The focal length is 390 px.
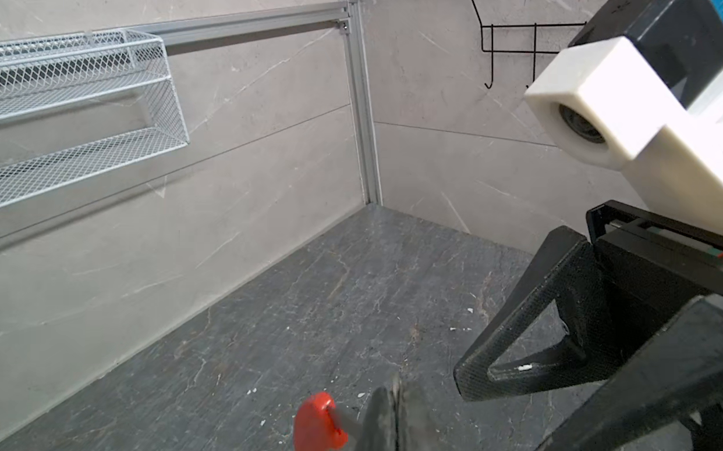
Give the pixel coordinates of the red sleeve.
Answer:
(315,440)

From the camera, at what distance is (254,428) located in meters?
0.51

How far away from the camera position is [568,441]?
0.11 m

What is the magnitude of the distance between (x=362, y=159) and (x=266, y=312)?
42.9cm

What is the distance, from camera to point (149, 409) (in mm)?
564

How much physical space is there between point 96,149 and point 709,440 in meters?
0.64

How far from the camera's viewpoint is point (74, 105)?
1.789ft

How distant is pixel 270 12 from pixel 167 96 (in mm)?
263

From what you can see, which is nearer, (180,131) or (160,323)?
(180,131)

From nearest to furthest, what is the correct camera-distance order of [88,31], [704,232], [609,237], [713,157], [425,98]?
[713,157] < [704,232] < [609,237] < [88,31] < [425,98]

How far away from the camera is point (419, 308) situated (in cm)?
63.4

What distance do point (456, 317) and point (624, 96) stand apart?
0.54m

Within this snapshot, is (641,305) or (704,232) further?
(641,305)

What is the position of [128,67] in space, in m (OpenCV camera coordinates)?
(-0.310, -0.202, 0.544)

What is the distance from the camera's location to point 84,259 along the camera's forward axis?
604mm

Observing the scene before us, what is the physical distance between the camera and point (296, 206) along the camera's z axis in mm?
852

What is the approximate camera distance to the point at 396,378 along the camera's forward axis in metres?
0.53

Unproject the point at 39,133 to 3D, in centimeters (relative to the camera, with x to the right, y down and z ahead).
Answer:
(-40.2, -11.2, 52.9)
